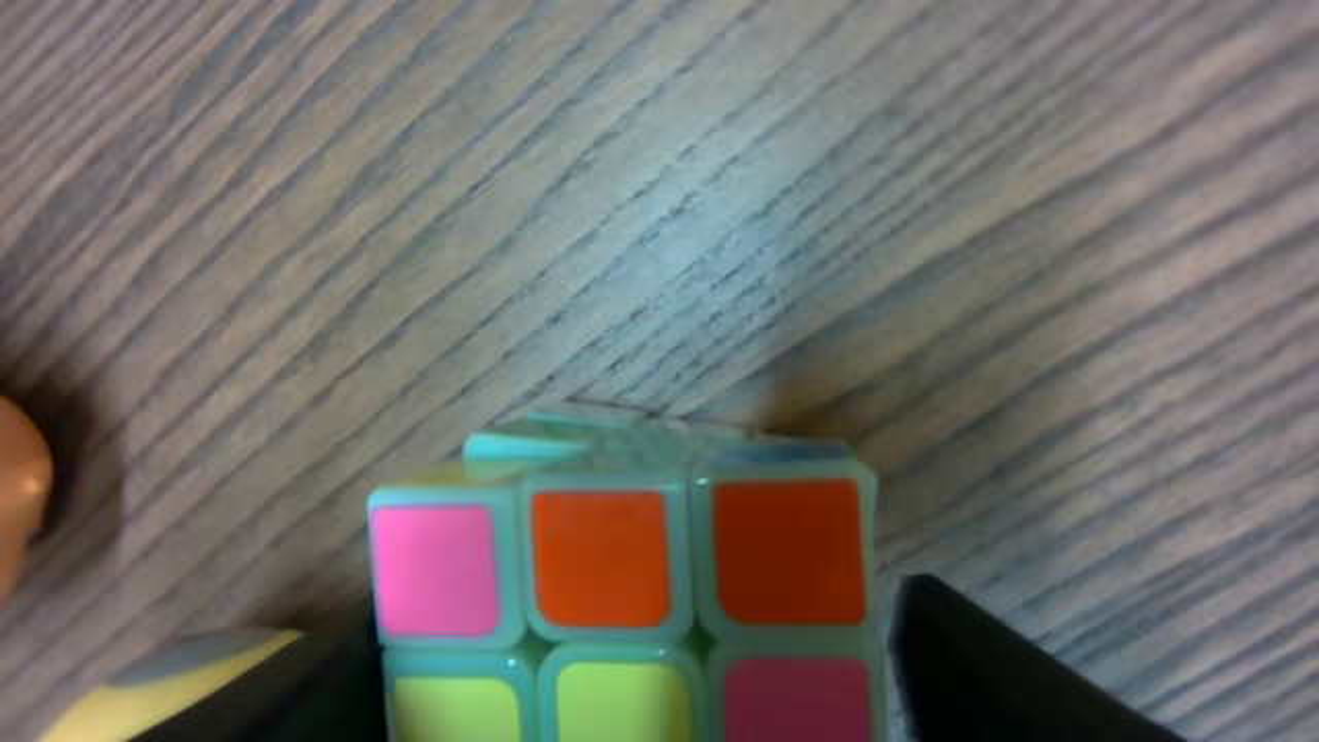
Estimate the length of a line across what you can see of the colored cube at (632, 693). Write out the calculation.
True span ≈ 1.8 cm
Opposite edges: (540, 693), (705, 693)
Span in the image = 705 - 540 = 165 px
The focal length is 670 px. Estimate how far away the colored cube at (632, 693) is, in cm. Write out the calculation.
Depth = focal length × true span / span in the image = 670 × 1.8 / 165 = 7.3 cm
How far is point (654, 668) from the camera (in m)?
0.071
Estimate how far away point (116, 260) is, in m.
0.146
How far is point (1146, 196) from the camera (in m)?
0.112
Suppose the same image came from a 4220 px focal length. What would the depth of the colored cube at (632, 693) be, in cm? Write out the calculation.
Depth = focal length × true span / span in the image = 4220 × 1.8 / 165 = 46.0 cm
